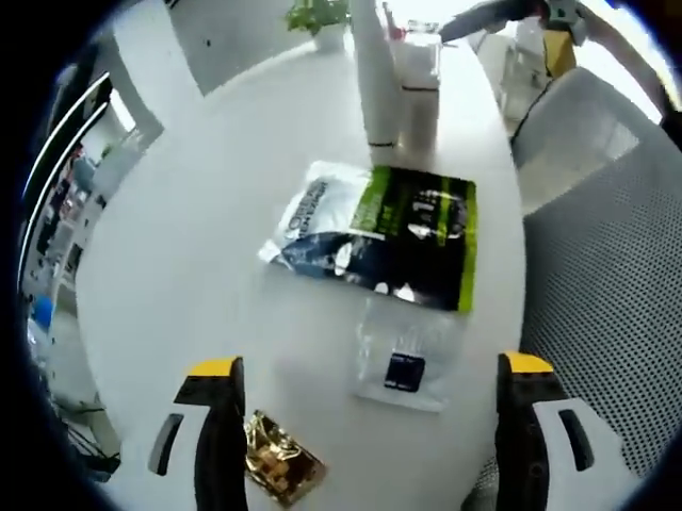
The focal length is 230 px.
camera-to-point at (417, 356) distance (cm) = 13
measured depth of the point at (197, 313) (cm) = 16
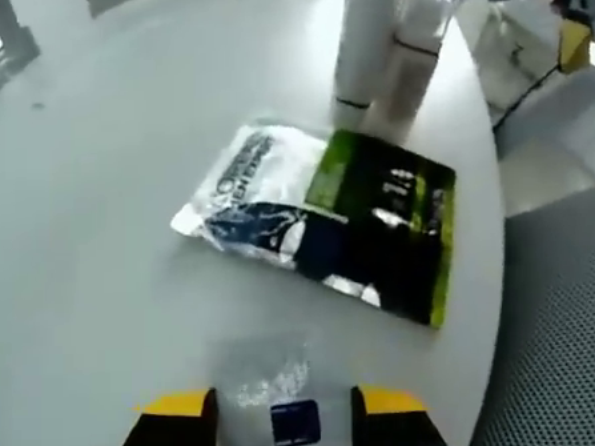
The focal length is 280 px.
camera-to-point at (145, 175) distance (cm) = 18
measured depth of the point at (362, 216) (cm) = 16
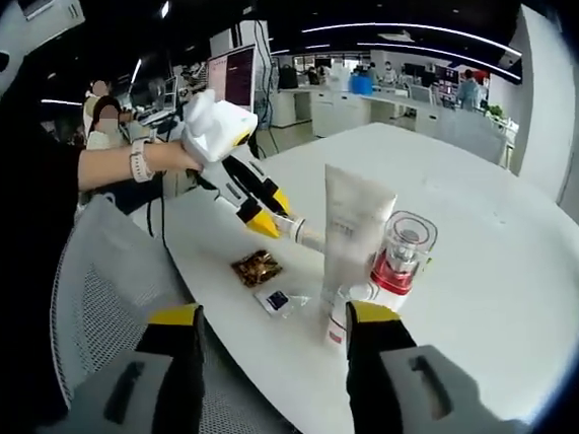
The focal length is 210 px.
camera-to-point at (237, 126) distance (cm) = 21
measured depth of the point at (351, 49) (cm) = 390
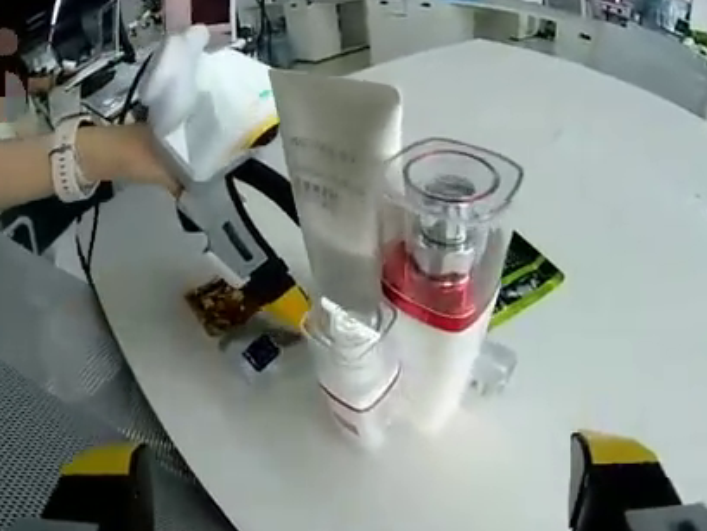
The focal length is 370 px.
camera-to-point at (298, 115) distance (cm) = 12
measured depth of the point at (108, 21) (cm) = 93
